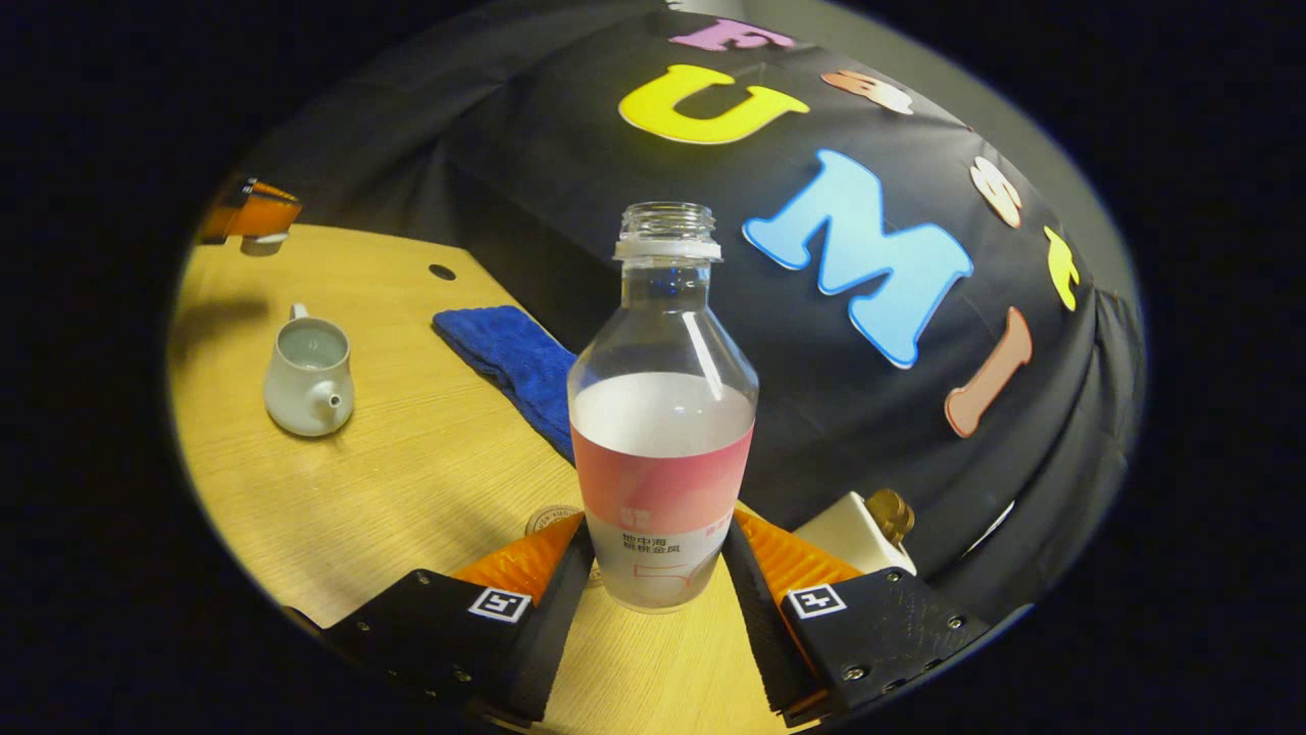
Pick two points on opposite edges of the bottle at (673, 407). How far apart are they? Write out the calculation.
Real size ≈ 5.0 cm
Endpoints: (568, 407), (755, 407)
Size in the image = 755 − 568 = 187 px
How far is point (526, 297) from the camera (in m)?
0.588
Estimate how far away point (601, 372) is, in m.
0.081
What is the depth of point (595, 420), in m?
0.080
